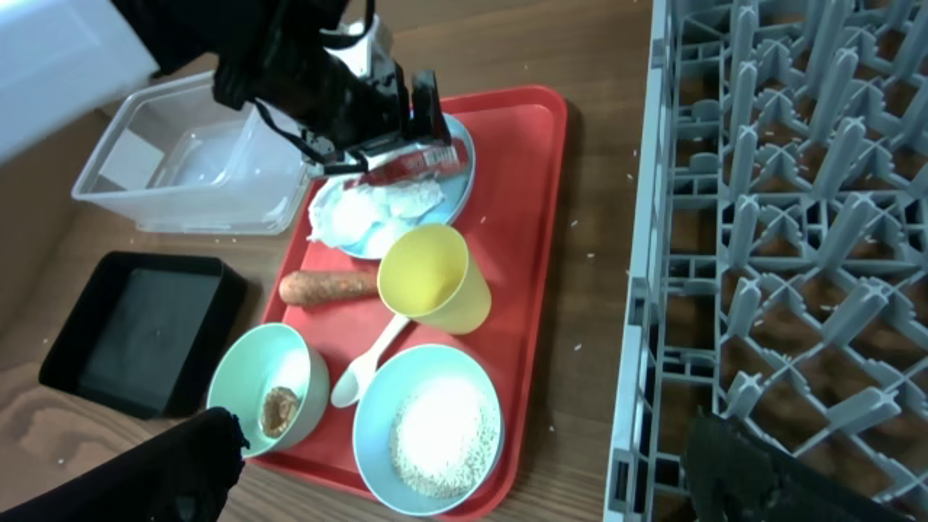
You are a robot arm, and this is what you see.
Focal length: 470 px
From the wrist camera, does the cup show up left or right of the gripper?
Left.
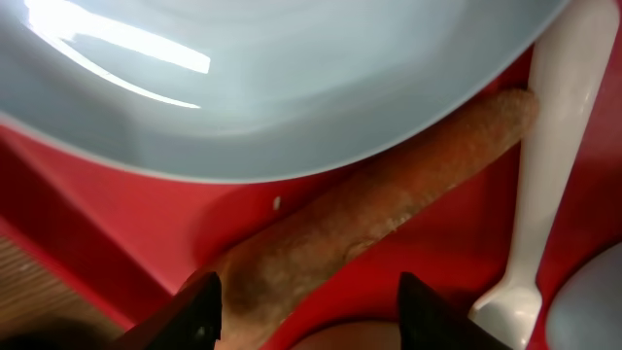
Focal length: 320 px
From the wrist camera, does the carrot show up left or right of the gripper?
Left.
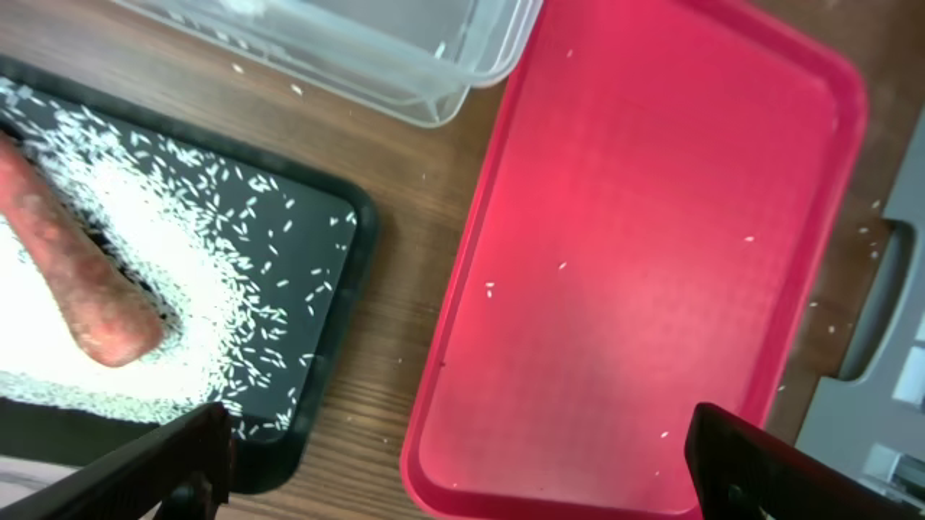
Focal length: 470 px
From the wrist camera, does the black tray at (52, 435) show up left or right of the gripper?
Left.
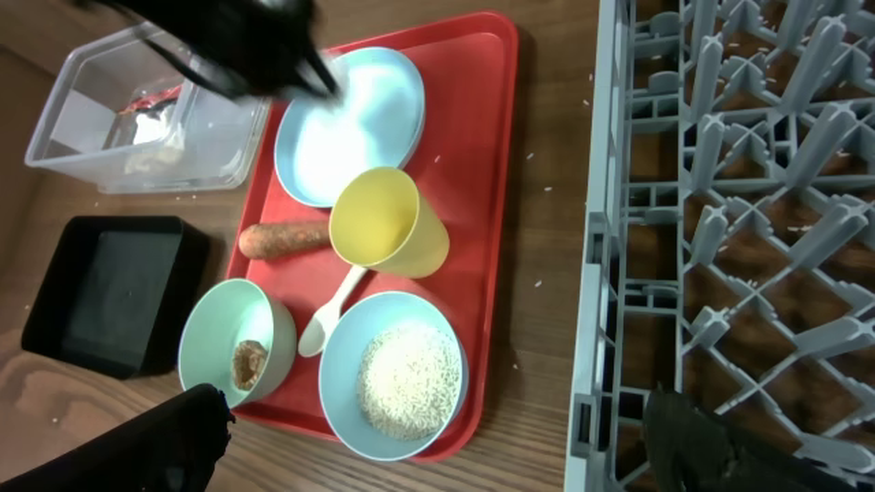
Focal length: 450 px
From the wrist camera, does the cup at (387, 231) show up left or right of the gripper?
Left.
